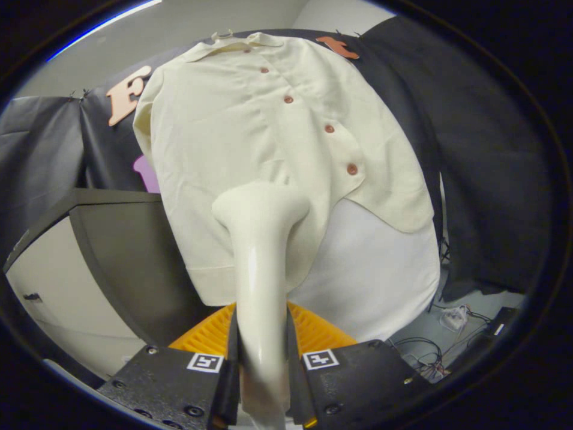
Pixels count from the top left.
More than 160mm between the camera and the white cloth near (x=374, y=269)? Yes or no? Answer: Yes.
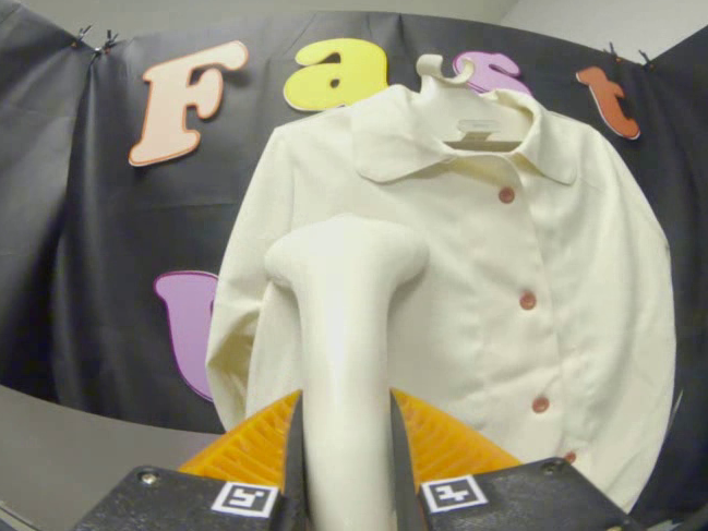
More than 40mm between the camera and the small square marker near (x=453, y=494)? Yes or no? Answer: Yes.
